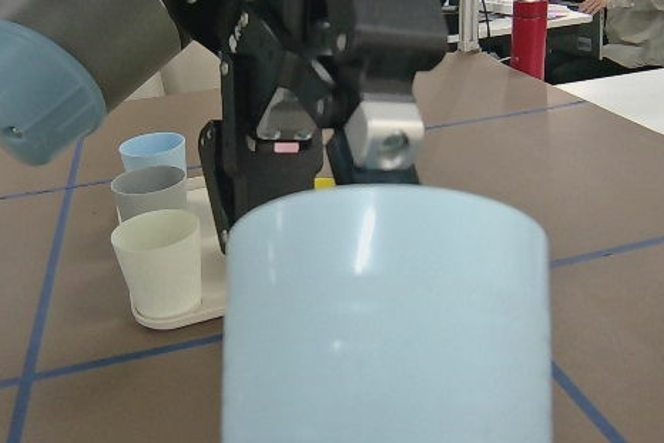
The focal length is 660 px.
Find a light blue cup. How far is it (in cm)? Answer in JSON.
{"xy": [388, 321], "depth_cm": 12.7}
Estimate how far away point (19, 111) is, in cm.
30.9
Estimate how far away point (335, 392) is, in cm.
13.1
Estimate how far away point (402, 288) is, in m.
0.124
